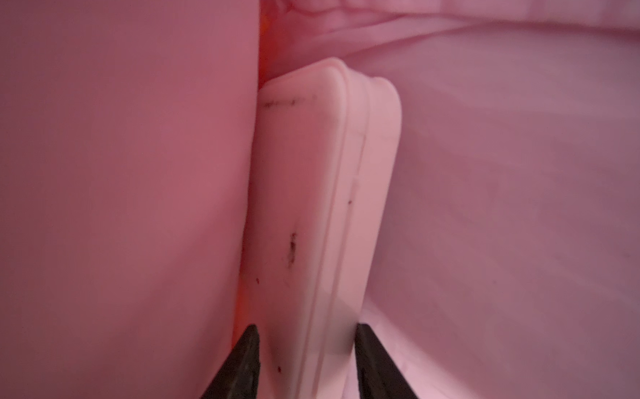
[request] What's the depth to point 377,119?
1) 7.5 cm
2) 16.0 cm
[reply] 1
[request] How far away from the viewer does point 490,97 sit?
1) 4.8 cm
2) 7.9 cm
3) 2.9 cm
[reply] 2
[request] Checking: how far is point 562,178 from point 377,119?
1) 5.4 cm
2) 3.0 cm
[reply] 1
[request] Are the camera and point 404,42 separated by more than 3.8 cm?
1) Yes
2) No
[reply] 1
